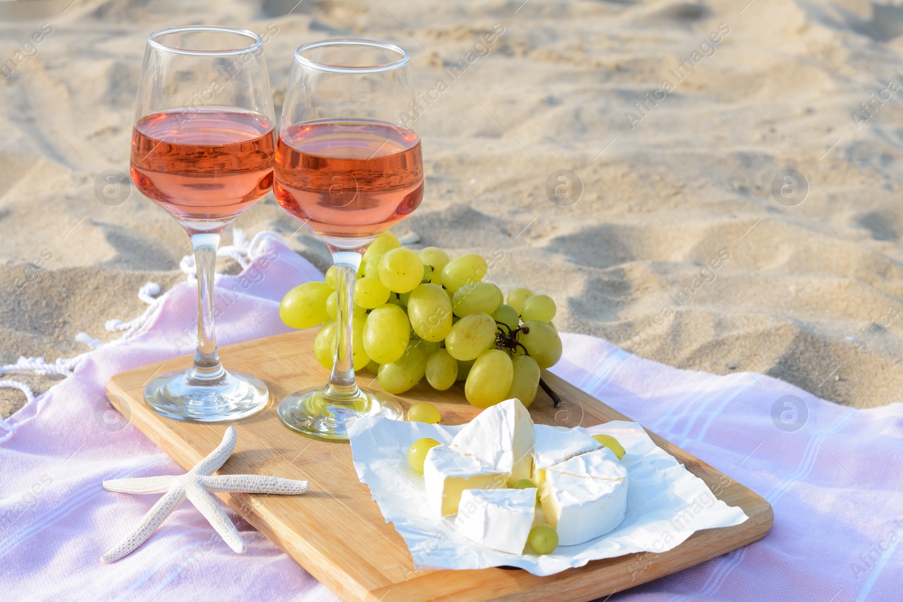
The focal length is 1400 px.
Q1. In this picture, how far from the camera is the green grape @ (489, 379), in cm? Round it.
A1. 77

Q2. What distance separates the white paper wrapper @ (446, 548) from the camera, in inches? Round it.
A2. 25

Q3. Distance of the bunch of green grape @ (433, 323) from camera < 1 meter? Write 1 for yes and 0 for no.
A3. 1

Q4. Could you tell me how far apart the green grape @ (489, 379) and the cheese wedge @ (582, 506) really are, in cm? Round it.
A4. 14

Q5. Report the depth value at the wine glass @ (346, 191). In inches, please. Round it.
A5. 27

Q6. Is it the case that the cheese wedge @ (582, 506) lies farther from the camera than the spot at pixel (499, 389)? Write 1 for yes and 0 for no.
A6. 0

